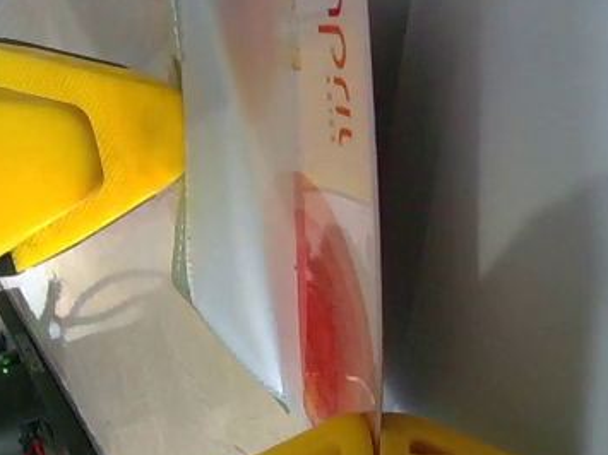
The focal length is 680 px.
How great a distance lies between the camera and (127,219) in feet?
0.737

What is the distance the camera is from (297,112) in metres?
0.098

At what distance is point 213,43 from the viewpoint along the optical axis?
0.127m

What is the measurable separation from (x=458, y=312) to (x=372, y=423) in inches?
0.75

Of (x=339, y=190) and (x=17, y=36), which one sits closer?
(x=339, y=190)

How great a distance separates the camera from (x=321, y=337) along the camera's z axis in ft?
0.334

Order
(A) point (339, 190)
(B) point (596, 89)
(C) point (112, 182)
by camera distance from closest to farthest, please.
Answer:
(B) point (596, 89), (A) point (339, 190), (C) point (112, 182)

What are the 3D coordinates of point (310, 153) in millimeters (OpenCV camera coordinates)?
(1, -11, 95)

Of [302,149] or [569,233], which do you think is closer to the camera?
[569,233]

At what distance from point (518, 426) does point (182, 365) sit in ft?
0.447

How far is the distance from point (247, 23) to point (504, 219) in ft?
0.182

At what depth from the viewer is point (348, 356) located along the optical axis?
9.3 cm

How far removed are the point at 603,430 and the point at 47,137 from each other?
0.299 feet

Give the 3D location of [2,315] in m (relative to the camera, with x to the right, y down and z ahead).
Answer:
(-0.192, 0.056, 0.452)

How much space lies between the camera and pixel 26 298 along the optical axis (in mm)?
414

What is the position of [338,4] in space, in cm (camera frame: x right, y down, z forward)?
(0.4, -2.7, 8.1)

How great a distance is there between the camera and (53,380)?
385 millimetres

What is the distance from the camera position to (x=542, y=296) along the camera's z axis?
0.079 m

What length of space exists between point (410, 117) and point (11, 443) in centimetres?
37.4

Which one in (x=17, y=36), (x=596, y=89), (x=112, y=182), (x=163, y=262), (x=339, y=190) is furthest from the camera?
(x=17, y=36)

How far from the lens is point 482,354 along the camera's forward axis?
0.090 metres
